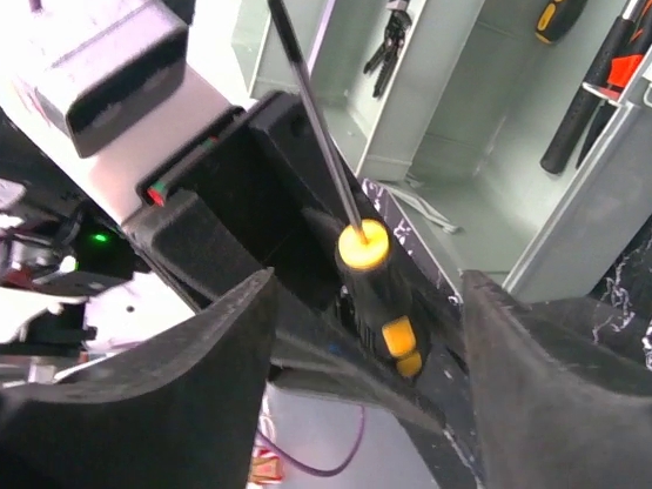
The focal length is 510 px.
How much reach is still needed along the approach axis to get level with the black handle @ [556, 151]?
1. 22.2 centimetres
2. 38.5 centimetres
1
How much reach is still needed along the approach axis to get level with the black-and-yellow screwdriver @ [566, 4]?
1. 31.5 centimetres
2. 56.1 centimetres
1
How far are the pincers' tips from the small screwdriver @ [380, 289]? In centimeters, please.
0.5 centimetres
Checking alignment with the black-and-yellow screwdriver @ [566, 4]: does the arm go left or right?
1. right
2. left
1
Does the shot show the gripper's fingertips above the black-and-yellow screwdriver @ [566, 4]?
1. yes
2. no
2
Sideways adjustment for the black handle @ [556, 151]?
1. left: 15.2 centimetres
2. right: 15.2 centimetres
2
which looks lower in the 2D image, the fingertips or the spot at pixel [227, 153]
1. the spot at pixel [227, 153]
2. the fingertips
2
